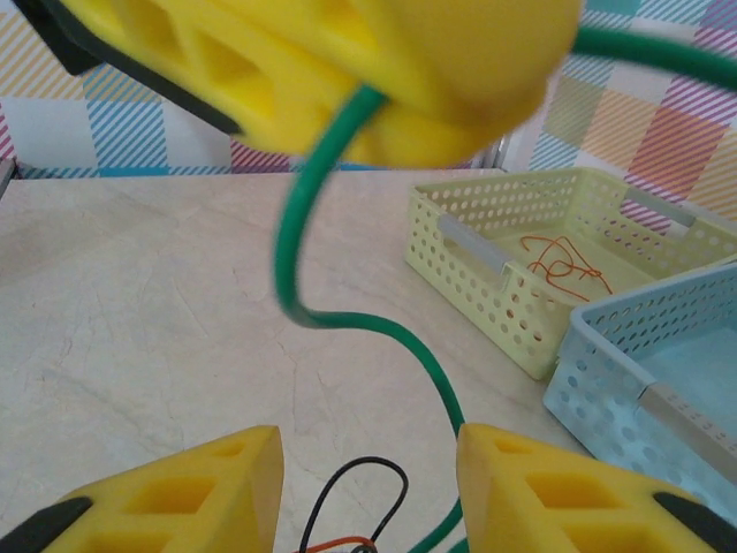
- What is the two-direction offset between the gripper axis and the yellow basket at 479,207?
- 13 cm right and 8 cm down.
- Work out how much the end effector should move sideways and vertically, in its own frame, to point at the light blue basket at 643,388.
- 15 cm right and 9 cm down.
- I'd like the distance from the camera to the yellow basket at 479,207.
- About 50 cm.
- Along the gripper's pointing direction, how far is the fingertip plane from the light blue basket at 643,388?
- About 13 cm.
